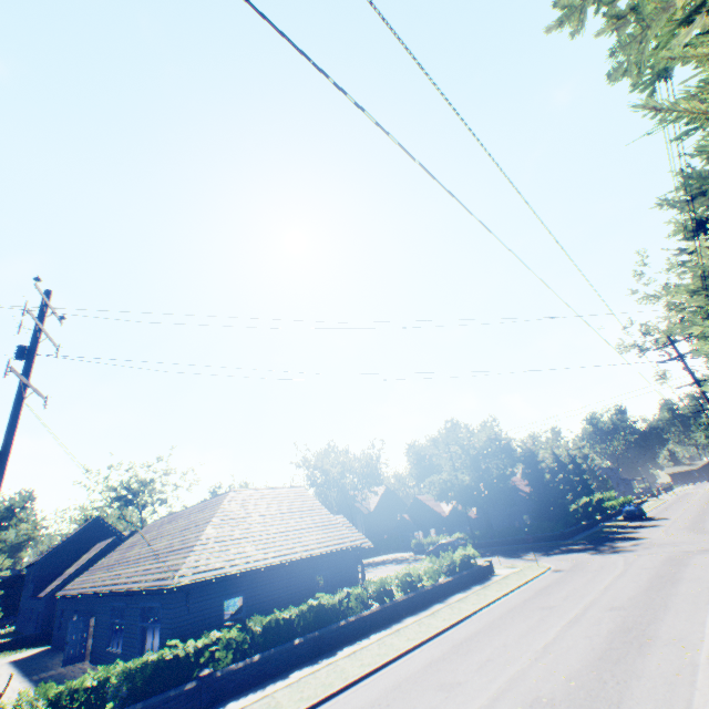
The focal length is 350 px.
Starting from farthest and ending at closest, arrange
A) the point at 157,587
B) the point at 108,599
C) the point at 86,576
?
the point at 86,576
the point at 108,599
the point at 157,587

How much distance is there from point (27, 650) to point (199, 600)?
1040 inches

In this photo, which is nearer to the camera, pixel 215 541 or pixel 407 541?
pixel 215 541

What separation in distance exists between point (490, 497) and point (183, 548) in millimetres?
36539

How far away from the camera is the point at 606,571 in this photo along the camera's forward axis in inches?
784

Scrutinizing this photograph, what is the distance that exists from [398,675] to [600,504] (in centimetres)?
5025

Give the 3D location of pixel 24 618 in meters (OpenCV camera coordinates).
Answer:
(-37.68, 30.21, 40.53)

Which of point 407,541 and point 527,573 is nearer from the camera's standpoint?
point 527,573

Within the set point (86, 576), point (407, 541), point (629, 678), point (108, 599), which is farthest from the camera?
point (407, 541)

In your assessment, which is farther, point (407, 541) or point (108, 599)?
point (407, 541)

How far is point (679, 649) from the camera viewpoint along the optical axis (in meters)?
9.70

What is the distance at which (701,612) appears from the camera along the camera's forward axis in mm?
11969

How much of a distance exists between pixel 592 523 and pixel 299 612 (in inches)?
1658

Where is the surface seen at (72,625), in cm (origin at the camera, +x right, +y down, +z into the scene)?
(-1695, 1628, 2131)

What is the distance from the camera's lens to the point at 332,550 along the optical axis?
784 inches

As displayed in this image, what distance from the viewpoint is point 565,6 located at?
10.8ft

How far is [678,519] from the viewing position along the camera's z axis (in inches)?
1432

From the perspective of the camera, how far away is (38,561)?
134 ft

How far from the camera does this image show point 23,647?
94.6 ft

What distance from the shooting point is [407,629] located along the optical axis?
1538cm

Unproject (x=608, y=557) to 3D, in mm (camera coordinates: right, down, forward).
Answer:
(16719, 13368, 23312)

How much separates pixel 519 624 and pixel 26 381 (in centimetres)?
1855

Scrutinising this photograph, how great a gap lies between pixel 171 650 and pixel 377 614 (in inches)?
360
